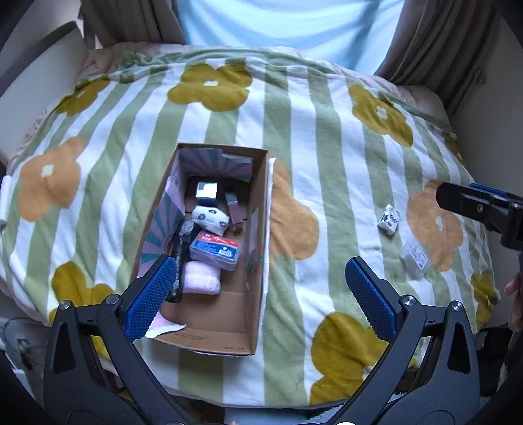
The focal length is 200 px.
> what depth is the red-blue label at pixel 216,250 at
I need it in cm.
Its depth is about 30.6 centimetres.
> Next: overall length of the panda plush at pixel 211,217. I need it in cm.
It comes to about 7.1 centimetres.
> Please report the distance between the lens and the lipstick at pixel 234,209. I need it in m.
0.369 metres.
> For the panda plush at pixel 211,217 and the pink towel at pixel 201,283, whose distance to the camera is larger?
It would be the panda plush.
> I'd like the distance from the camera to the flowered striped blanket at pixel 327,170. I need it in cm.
About 46.2 centimetres from the camera.
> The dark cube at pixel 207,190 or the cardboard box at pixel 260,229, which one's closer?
The cardboard box is in front.
